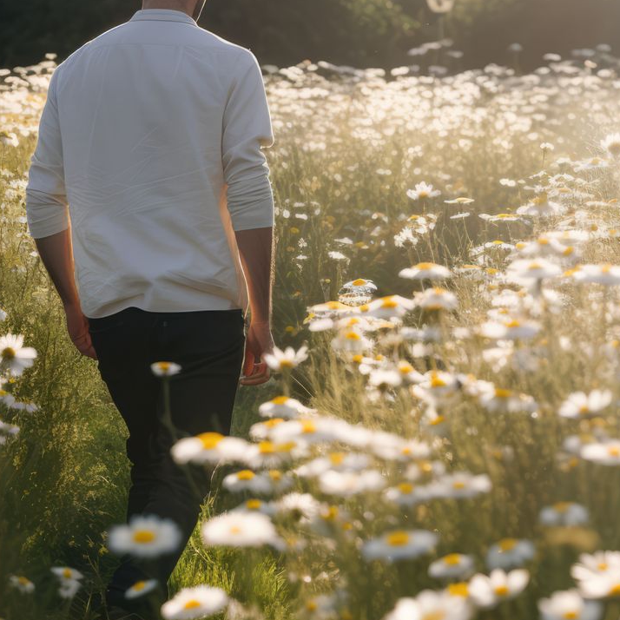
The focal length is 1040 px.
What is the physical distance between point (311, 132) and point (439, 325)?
5.63 metres

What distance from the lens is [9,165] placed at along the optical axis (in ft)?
22.1

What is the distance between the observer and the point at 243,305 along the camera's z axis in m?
3.03

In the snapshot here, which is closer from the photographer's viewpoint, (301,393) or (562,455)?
(562,455)

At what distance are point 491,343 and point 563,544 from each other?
1016 millimetres

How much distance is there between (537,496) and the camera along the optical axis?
230 cm

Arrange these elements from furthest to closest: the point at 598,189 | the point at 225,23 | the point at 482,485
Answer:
the point at 225,23, the point at 598,189, the point at 482,485

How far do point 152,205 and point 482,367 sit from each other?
1.00 metres

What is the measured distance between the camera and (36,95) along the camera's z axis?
9507 mm

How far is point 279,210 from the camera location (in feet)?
20.5

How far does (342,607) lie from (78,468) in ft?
7.82

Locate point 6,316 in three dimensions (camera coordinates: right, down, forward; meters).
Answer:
(-1.17, 0.03, 3.98)

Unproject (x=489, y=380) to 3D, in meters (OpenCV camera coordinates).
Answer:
(0.48, 0.19, 2.83)

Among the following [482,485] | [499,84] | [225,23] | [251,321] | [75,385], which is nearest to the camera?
[482,485]

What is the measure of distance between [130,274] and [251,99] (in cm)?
59

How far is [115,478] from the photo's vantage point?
13.9 feet

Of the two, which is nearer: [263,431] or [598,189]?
[263,431]

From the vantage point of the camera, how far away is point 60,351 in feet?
13.8

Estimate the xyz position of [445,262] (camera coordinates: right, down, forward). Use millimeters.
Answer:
(597, -208, 4642)

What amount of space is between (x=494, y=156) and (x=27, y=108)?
3632mm

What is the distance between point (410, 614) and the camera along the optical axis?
1485 mm

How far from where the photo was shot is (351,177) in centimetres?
731

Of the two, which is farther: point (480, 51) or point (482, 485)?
point (480, 51)
